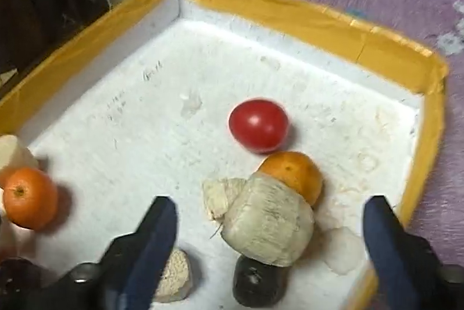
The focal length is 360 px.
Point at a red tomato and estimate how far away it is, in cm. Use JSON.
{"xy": [257, 124], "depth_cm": 18.2}
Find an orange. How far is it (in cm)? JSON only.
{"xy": [293, 169], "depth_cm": 16.0}
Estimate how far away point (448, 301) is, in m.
0.066
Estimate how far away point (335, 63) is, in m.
0.229
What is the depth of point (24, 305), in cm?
6.1
